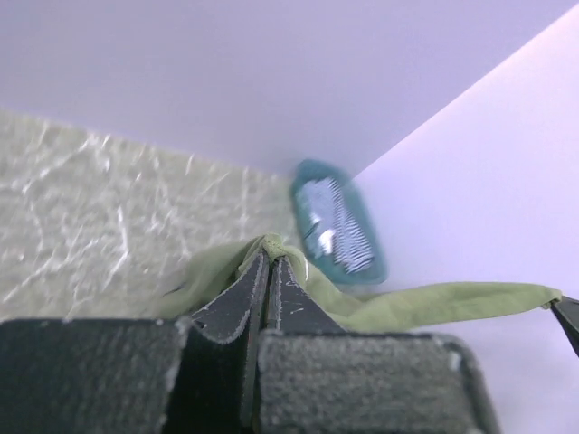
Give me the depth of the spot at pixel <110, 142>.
Depth: 69 cm.
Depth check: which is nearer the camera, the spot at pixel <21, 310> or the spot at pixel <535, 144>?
The spot at pixel <21, 310> is closer to the camera.
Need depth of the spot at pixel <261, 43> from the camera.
61 cm.
